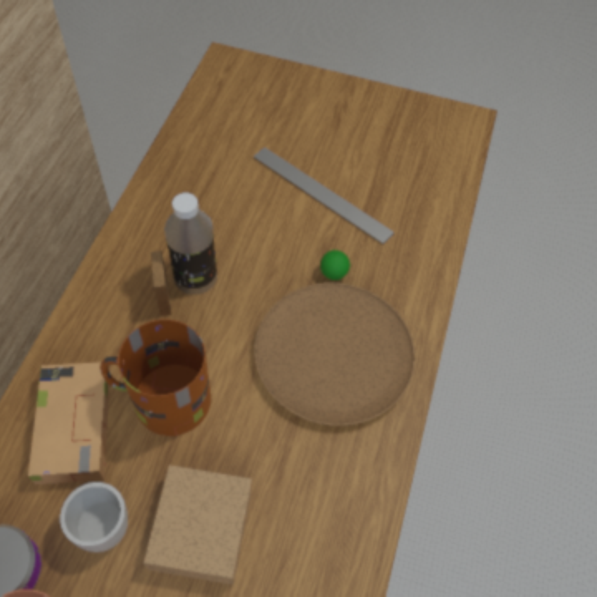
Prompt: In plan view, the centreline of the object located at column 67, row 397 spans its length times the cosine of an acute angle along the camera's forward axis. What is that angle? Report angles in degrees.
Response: 8°

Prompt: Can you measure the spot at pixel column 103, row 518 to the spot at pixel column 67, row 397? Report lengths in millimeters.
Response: 152 millimetres

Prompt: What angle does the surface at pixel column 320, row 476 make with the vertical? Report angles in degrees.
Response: 90°

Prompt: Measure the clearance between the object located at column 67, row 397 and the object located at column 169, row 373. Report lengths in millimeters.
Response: 8 millimetres

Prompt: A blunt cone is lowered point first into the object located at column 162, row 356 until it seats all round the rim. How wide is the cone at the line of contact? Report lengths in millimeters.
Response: 95 millimetres

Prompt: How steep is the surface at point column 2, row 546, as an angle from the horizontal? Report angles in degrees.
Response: 0°

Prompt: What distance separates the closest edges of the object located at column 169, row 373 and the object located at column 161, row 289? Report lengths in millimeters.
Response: 77 millimetres

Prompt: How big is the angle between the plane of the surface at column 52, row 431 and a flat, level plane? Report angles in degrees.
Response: 0°

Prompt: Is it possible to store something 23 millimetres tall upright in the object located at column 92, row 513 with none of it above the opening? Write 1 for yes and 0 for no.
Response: 1

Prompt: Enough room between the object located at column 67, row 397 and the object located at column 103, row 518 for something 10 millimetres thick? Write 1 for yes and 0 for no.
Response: 1

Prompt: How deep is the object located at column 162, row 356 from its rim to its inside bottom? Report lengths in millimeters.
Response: 112 millimetres

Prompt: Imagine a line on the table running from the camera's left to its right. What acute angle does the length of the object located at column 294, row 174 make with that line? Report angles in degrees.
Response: 40°

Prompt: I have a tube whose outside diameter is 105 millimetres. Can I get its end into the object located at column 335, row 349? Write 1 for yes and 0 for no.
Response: 1

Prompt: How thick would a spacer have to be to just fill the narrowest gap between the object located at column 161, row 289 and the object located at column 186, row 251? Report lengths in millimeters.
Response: 8 millimetres

